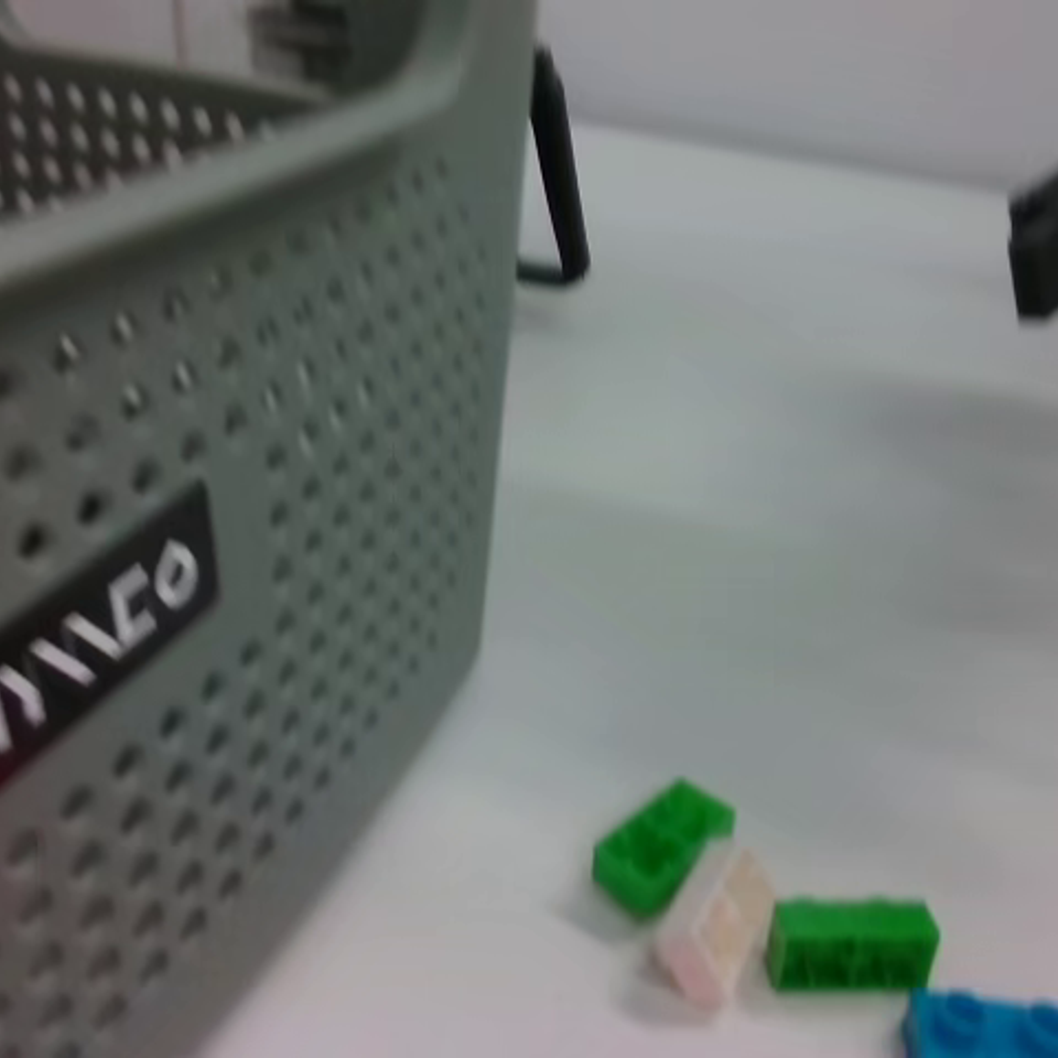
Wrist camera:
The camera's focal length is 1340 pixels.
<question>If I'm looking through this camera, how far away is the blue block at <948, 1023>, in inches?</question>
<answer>9.8 in</answer>
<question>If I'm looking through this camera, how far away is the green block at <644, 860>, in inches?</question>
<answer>11.3 in</answer>
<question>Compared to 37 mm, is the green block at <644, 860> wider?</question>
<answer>Nope</answer>
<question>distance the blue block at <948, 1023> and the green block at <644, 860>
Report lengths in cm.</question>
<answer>6.7 cm</answer>
